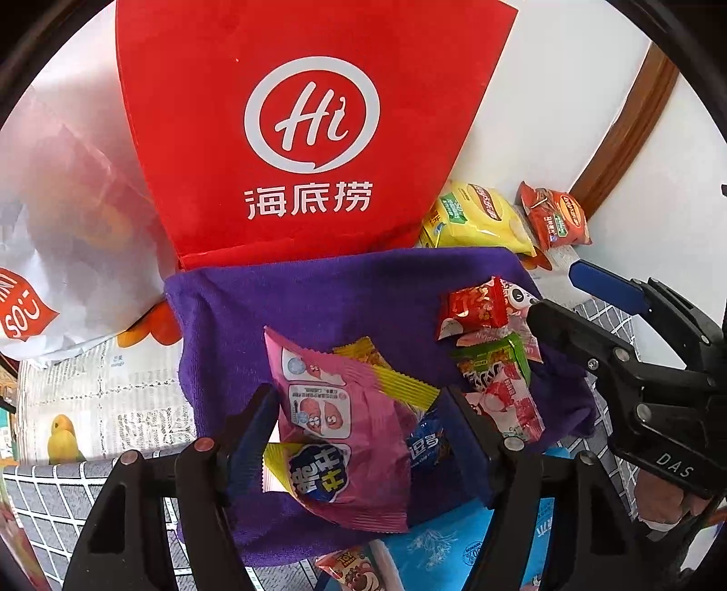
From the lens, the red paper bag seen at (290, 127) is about 138 mm away.
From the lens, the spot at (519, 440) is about 72 mm away.
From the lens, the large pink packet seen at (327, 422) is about 104 mm away.
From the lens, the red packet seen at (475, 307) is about 221 mm away.
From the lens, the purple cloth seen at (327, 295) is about 236 mm away.
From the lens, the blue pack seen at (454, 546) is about 109 mm away.
